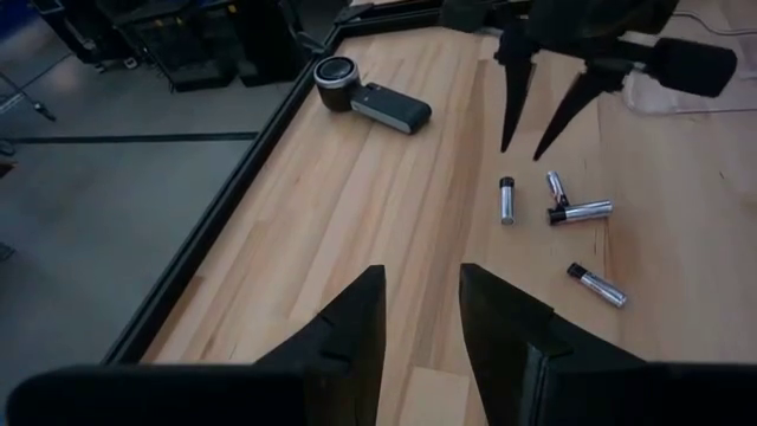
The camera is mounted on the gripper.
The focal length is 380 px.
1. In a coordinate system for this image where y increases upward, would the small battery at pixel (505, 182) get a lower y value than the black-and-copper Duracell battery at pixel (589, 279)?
no
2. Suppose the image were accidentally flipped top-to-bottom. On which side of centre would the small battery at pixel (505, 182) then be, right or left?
right
